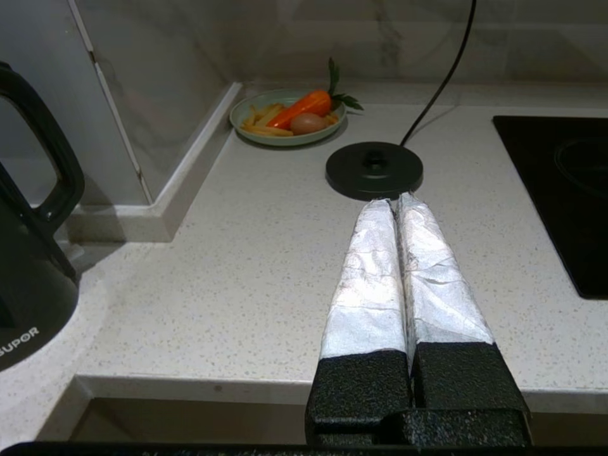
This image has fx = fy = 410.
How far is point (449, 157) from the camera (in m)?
0.640
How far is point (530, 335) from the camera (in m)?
0.394
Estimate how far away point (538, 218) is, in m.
0.526
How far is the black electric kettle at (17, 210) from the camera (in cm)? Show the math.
Physical size ≈ 24.6 cm
Endpoints: (17, 74), (17, 361)
Apparent size = 361 - 74 = 287 px
Depth = focal length * physical size / apparent size = 410 * 24.6 / 287 = 35.1 cm
